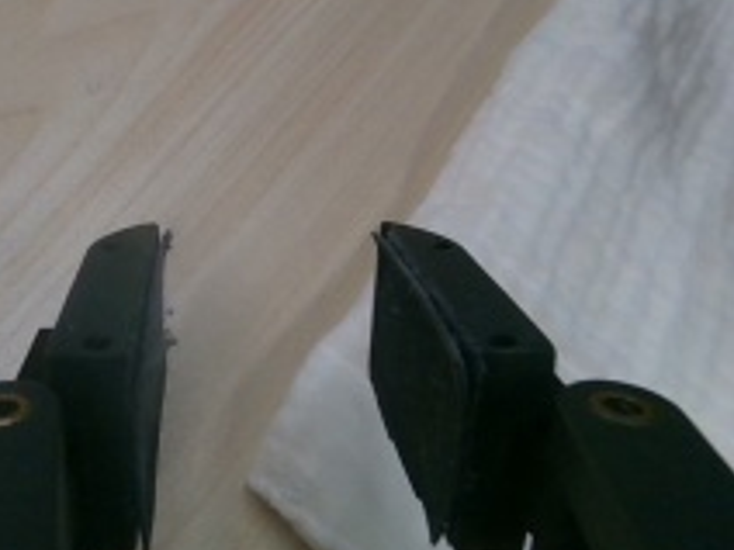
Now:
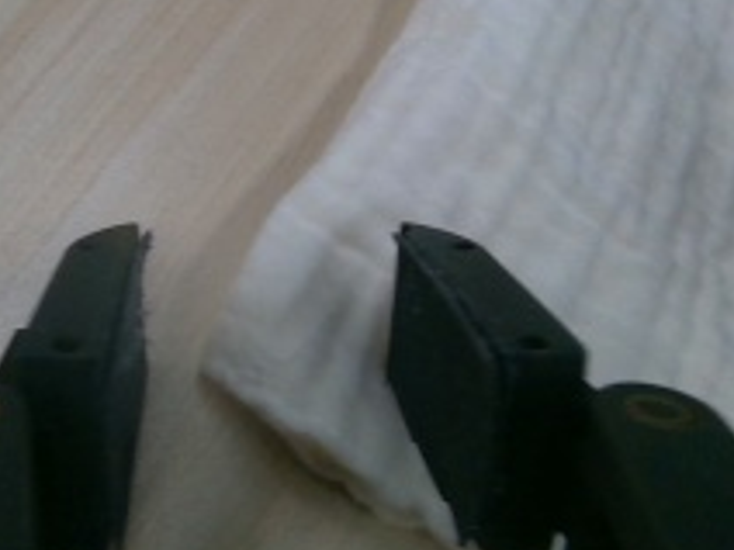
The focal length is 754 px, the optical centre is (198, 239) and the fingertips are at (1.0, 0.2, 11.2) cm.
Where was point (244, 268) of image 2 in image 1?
[288, 398]
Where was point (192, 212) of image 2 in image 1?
[241, 342]
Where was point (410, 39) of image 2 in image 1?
[435, 204]
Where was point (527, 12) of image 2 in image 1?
[536, 190]
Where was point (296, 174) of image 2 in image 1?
[331, 316]
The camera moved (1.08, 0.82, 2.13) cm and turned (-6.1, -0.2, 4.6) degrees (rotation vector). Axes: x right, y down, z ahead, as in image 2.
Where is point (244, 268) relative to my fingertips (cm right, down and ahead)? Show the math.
Same point in image 1: (288, 398)
Lens distortion: small
Without the rotation = (288, 398) rotated by (6.1, 0.2, -4.6) degrees = (298, 308)
Parallax in x = 298 - 244 = 54 px
Pixels from centre = 298 - 198 = 100 px
Depth = (focal length * move right - pixels from centre * move ahead) / parallax = (754 * 1.08 - 100 * 2.13) / 54 = (814.32 - 213) / 54 = 601.32 / 54 = 11.1 cm
Right of the camera = (x - centre x) * depth / focal length = (244 - 198) * 11.1 / 754 = 0.7 cm
Down from the camera = (y - centre y) * depth / focal length = (268 - 239) * 11.1 / 754 = 0.4 cm
Offset = (right, down, depth) - fingertips = (0.7, 0.4, 11.1) - (1.0, 0.2, 11.2) = (-0.3, 0.2, -0.1) cm
Would closing now pinch that exact spot? yes
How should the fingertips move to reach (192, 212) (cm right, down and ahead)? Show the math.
Same point in image 1: (241, 342)
Lens distortion: small
Without the rotation = (241, 342) rotated by (6.1, 0.2, -4.6) degrees = (248, 257)
Parallax in x = 248 - 192 = 56 px
Pixels from centre = 248 - 198 = 50 px
Depth = (focal length * move right - pixels from centre * move ahead) / parallax = (754 * 1.08 - 50 * 2.13) / 56 = (814.32 - 106.5) / 56 = 707.82 / 56 = 12.6 cm
Right of the camera = (x - centre x) * depth / focal length = (192 - 198) * 12.6 / 754 = -0.1 cm
Down from the camera = (y - centre y) * depth / focal length = (212 - 239) * 12.6 / 754 = -0.5 cm
Offset = (right, down, depth) - fingertips = (-0.1, -0.5, 12.6) - (1.0, 0.2, 11.2) = (-1.1, -0.7, 1.4) cm
Would closing now pinch that exact spot? no
